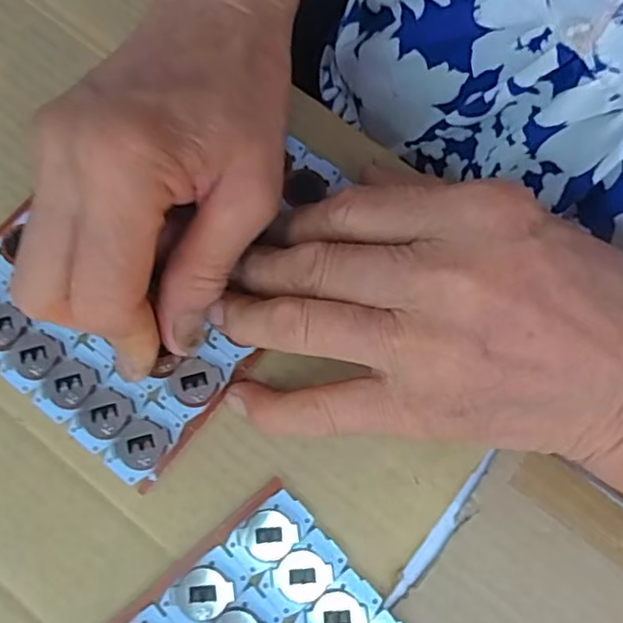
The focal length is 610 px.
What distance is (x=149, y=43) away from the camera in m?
0.195

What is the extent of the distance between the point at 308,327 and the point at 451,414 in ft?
0.166

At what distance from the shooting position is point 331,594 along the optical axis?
0.208 metres

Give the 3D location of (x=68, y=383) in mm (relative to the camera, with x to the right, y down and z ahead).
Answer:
(-91, 27, 224)

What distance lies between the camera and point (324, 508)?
0.221m

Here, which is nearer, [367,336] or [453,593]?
[367,336]

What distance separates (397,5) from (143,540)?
233 millimetres

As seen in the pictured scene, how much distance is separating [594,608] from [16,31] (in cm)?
33.4

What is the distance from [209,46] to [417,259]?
0.092m

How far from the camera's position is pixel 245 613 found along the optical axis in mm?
205

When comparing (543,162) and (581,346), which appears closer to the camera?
(581,346)

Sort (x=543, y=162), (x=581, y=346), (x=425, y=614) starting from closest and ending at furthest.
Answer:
(x=581, y=346) → (x=425, y=614) → (x=543, y=162)

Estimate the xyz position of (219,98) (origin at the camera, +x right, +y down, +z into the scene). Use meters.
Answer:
(-0.028, -0.063, 0.188)

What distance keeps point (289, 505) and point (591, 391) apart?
107mm

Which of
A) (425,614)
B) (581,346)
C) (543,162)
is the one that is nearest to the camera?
(581,346)

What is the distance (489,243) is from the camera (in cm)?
17.3

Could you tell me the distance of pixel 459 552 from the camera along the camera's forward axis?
0.219 metres

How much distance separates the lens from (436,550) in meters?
0.219

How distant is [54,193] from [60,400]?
0.081 meters

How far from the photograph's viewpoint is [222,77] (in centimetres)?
18.9

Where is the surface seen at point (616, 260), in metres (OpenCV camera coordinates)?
(0.093, -0.015, 0.195)

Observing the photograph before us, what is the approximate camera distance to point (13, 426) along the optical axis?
224 mm
